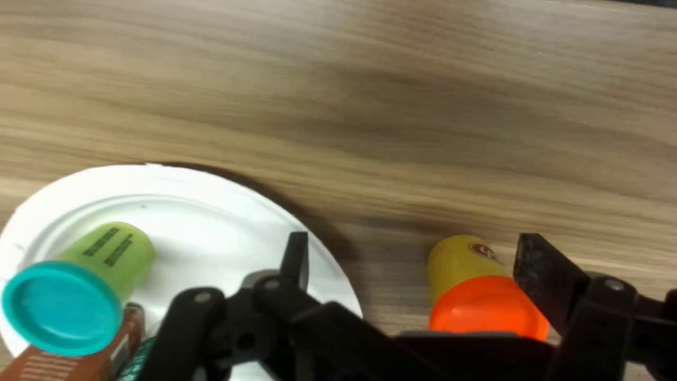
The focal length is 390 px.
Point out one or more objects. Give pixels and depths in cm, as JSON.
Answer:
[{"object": "orange lid", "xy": [488, 307], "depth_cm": 16.7}]

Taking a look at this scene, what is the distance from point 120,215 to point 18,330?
0.068 metres

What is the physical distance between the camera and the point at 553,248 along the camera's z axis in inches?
5.49

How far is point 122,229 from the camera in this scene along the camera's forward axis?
0.698 ft

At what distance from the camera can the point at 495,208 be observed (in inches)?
8.21

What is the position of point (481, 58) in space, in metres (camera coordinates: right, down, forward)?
(0.065, -0.062, 0.178)

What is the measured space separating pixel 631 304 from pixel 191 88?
0.626 ft

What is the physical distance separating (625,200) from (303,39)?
0.184 m

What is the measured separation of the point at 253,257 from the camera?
8.84 inches

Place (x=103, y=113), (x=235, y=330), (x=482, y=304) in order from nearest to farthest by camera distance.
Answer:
(x=235, y=330) < (x=482, y=304) < (x=103, y=113)

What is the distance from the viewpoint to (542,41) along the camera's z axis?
174mm

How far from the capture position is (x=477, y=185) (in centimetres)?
20.3

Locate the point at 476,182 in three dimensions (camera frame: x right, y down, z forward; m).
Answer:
(0.071, -0.006, 0.203)

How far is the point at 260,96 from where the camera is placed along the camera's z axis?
0.620 feet

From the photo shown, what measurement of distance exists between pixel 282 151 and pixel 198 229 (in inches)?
2.66

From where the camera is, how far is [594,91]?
182 millimetres

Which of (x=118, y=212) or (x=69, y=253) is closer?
(x=69, y=253)

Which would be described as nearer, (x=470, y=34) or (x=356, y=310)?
(x=470, y=34)
